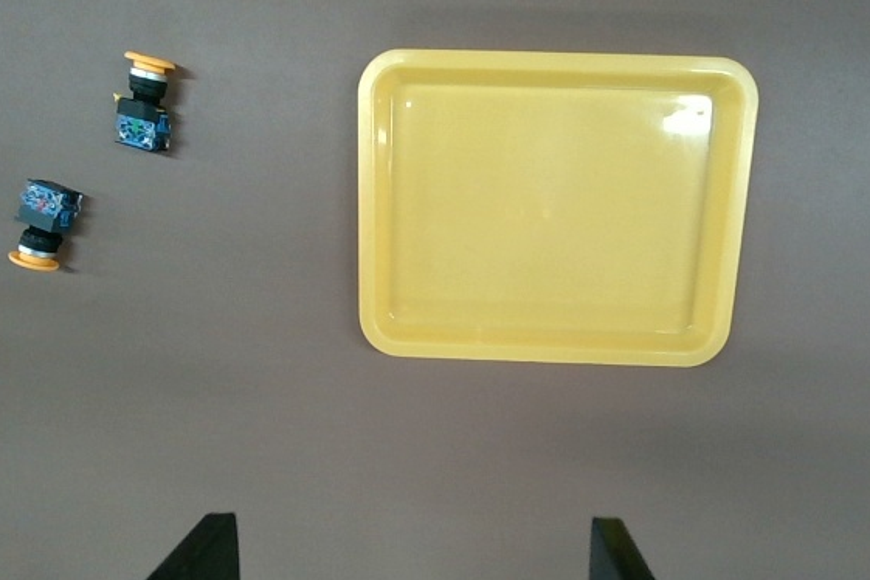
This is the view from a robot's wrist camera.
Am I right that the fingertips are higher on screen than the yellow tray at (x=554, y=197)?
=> No.
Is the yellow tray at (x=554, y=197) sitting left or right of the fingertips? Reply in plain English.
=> Compared with the jaws, the yellow tray is off to the right.
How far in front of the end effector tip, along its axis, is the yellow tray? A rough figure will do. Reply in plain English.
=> Along the gripper's pointing direction, the yellow tray lies ahead of the fingertips by 394 mm.
